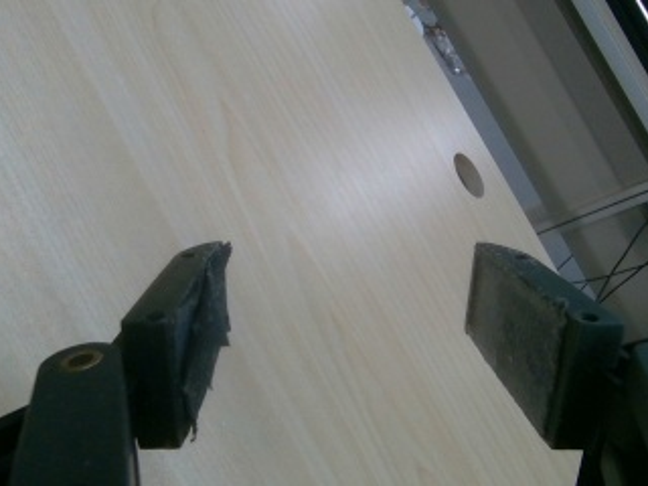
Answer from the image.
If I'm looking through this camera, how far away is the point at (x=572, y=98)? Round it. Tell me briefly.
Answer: Estimated at 102 centimetres.
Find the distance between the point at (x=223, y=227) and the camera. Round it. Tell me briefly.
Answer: Somewhere near 22 centimetres.
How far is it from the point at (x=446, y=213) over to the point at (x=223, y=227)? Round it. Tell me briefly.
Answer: Best guess: 23 centimetres.
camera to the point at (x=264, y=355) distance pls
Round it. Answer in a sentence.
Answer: The depth is 21 centimetres.
